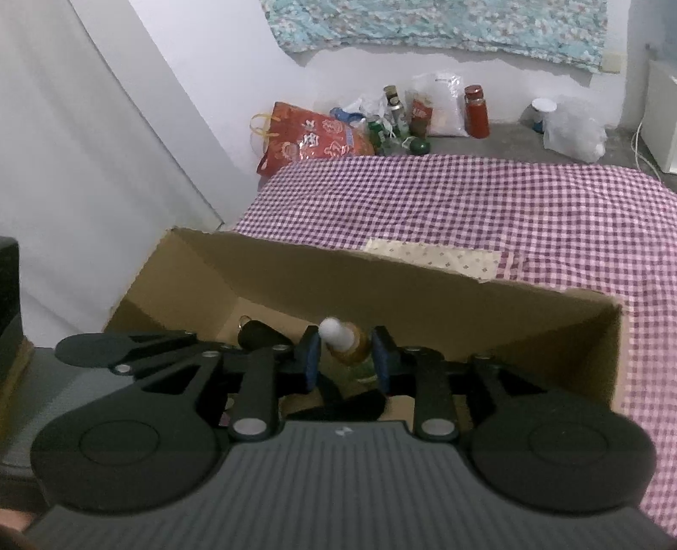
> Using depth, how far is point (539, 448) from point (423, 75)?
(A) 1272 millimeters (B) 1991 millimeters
(A)
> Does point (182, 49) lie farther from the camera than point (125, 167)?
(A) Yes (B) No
(B)
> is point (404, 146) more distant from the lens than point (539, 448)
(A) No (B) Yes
(B)
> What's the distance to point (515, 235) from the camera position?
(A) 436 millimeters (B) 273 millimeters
(B)
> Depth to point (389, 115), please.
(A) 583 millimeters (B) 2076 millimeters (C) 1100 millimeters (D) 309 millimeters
(C)
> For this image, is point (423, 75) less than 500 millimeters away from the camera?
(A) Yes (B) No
(B)
